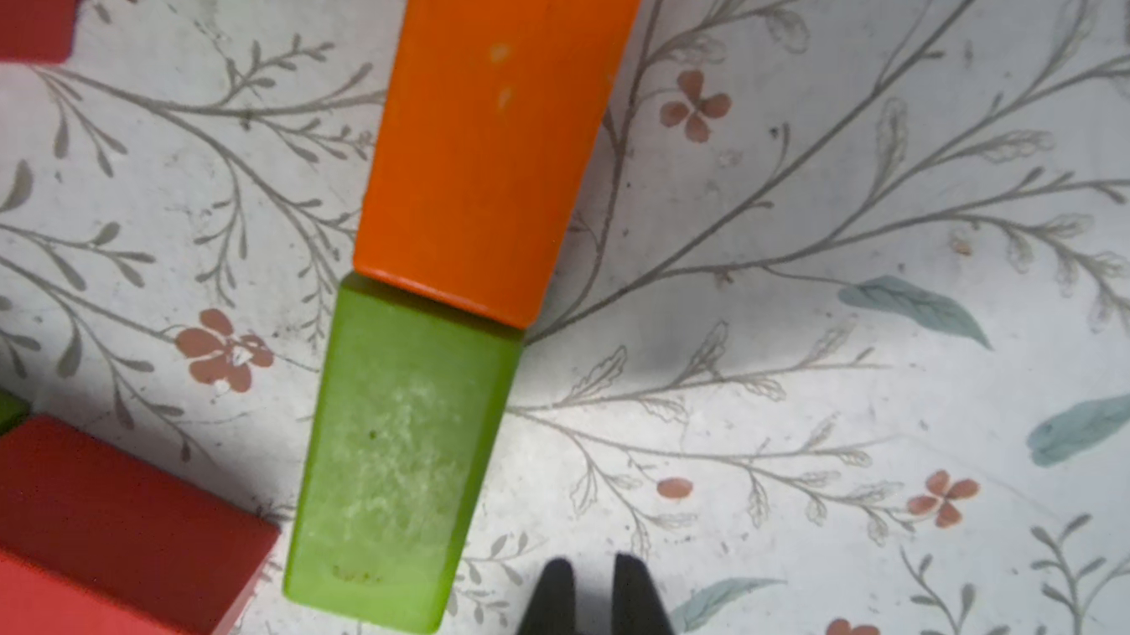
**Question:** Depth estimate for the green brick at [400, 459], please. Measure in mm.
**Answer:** 95

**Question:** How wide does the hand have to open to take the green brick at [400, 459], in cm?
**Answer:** 2.9

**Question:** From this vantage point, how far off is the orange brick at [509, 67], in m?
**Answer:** 0.077

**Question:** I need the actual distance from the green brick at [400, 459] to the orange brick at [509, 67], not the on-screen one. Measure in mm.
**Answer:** 62

